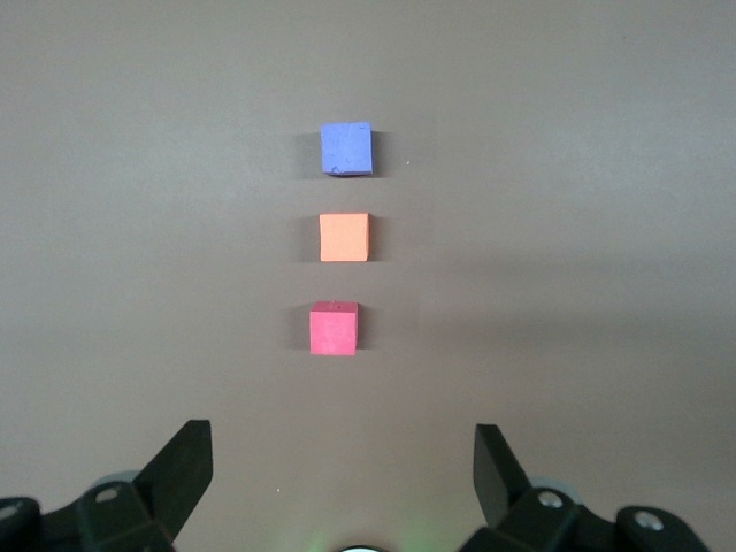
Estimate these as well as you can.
the orange block at <343, 230> span across (inches): 2.4
the red-pink cube at <334, 319> measured width (inches): 2.4
depth at the red-pink cube at <334, 319> (inches): 23.2
distance camera to the orange block at <343, 230> (inches): 22.3
